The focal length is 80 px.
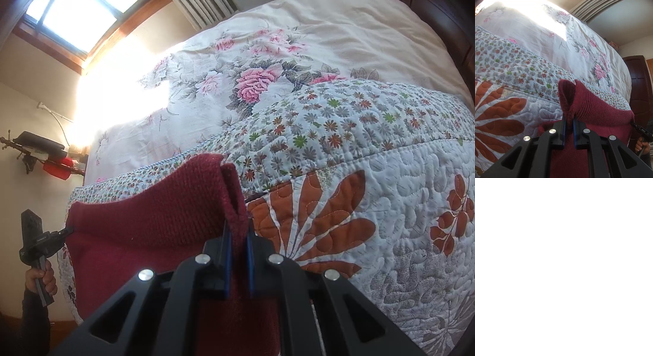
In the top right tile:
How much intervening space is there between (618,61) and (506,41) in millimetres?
1070

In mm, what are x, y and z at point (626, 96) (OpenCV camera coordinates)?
(756, 78, 809)

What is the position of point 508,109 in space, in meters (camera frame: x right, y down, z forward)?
(-0.087, 0.031, 0.109)

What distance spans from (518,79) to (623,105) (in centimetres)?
53.9

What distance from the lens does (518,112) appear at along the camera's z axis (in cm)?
11.7

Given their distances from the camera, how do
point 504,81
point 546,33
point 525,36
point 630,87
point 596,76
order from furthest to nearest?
point 630,87, point 596,76, point 546,33, point 525,36, point 504,81

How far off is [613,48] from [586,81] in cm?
142.0

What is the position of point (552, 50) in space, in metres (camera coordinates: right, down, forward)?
(-0.065, -0.218, 0.440)

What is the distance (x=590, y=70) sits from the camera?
1.907 feet

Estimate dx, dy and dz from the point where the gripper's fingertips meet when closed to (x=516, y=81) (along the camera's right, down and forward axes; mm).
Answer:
(-107, -59, 27)

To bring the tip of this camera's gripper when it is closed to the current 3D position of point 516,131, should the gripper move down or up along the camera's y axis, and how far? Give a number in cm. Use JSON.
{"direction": "down", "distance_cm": 2.3}

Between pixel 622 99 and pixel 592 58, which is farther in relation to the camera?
pixel 592 58

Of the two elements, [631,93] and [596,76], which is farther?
[631,93]

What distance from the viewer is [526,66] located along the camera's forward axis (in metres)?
0.189

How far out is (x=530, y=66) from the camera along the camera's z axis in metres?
0.194

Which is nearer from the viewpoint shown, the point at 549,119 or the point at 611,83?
the point at 549,119

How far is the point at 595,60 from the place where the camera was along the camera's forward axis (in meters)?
0.638

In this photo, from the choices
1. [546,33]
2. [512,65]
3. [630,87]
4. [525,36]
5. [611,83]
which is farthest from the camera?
[630,87]

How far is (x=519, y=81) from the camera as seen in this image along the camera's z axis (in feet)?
0.523

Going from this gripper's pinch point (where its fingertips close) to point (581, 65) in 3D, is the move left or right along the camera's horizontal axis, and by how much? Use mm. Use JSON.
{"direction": "right", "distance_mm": 106}

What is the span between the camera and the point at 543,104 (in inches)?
6.40

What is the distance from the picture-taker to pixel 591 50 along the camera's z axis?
0.651 meters

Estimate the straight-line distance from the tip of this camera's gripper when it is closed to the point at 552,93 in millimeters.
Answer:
86

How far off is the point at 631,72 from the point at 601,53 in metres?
0.799

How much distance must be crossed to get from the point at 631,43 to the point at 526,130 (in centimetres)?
217.3

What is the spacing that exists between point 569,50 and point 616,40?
5.345 feet

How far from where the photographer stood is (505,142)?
0.282 feet
